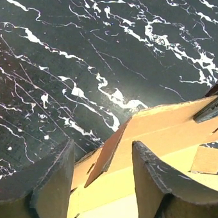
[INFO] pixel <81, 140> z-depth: 0.348 meters
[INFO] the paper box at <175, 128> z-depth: 0.221 meters
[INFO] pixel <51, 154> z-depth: 0.116 meters
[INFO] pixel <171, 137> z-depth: 0.245 meters
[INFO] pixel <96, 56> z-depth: 0.395 meters
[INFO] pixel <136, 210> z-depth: 0.309 meters
